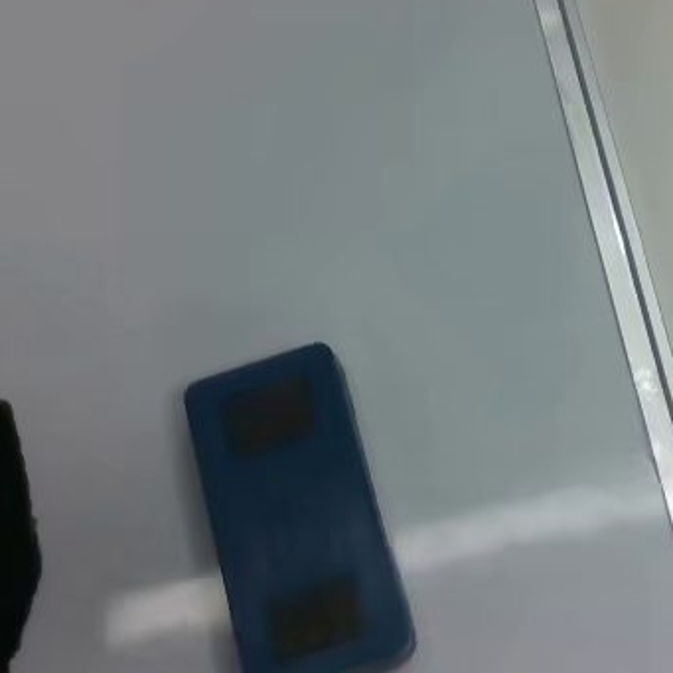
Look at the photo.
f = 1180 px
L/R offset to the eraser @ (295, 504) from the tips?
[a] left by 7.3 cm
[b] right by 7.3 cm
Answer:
a
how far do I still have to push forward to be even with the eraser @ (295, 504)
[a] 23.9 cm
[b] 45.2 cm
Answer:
a
